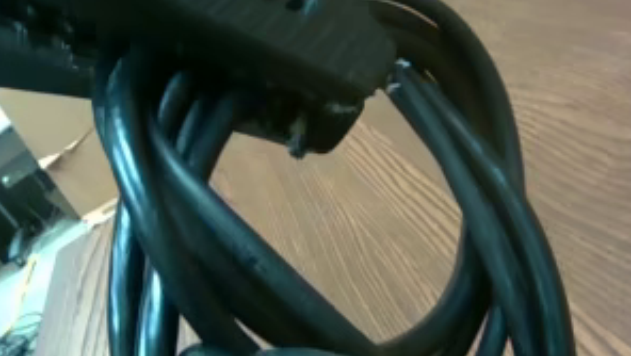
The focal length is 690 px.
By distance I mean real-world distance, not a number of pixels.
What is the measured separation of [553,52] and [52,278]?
618 mm

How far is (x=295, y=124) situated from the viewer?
11.3cm

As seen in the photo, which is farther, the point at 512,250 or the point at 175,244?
the point at 512,250

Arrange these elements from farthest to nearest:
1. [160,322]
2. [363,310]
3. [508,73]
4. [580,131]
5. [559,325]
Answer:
[508,73] > [580,131] > [363,310] > [559,325] > [160,322]

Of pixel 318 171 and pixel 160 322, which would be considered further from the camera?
pixel 318 171

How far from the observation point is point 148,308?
8.8cm

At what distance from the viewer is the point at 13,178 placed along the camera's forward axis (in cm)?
331.5

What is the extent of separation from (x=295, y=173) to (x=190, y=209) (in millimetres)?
647

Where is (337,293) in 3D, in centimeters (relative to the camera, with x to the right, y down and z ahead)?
(1.5, 8.6, 52.4)

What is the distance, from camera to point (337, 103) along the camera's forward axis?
0.109 m

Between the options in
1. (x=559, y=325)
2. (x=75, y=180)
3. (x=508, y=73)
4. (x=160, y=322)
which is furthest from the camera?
(x=75, y=180)

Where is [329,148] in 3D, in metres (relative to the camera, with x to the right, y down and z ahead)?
(0.002, -0.005, 0.116)

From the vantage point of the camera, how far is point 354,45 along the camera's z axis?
10.8 centimetres

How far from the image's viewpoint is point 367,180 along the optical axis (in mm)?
651

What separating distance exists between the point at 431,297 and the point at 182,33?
39.8 centimetres

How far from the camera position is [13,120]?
85.8cm

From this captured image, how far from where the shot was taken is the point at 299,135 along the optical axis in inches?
4.47

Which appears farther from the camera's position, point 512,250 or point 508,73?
point 508,73

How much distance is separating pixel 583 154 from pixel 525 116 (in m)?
0.092

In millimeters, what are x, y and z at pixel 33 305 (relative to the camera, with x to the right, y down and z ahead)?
(-1185, 539, 2752)

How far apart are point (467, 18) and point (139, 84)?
804 mm

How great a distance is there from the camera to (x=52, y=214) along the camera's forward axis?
342.7 cm

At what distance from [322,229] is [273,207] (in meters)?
0.098
